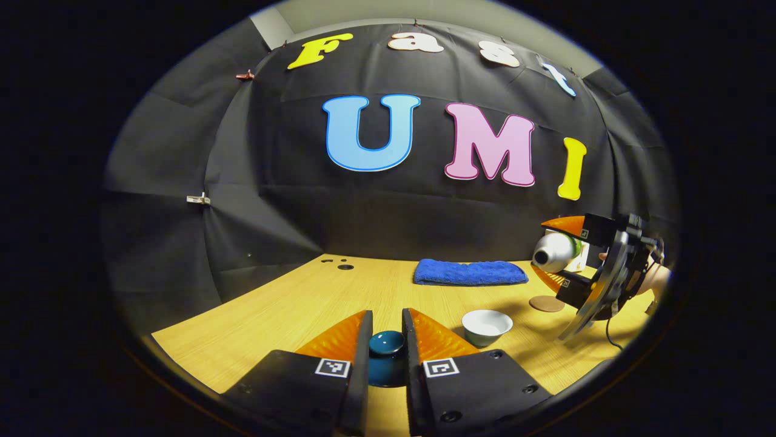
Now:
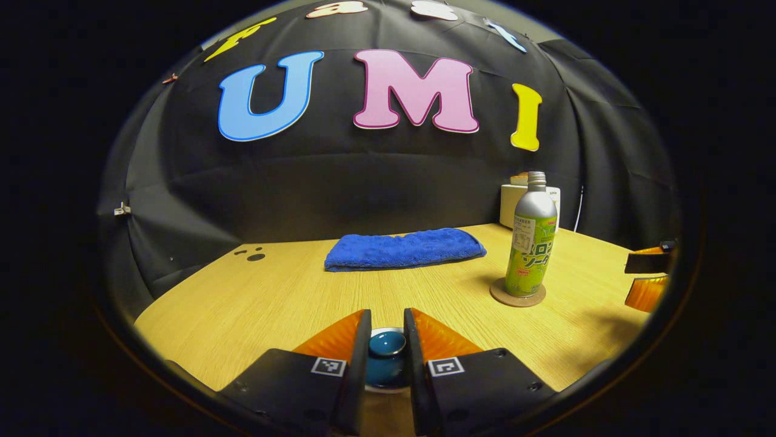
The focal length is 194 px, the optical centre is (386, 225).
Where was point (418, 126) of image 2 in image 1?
[490, 179]
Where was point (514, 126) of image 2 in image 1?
[562, 178]
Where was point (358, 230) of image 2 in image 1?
[432, 256]
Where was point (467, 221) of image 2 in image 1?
[515, 257]
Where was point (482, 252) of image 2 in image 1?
[526, 280]
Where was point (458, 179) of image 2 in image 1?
[514, 223]
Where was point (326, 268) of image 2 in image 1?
[415, 281]
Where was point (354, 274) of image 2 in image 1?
[437, 287]
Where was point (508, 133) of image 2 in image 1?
[557, 185]
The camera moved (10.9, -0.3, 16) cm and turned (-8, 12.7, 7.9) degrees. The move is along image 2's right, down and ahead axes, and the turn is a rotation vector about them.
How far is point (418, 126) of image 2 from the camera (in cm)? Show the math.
Match in image 1: (490, 179)
Lens distortion: too large to triangulate
Estimated depth ≈ 45.9 cm
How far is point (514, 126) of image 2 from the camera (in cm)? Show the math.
Match in image 1: (562, 178)
Lens distortion: too large to triangulate
Estimated depth ≈ 47.8 cm
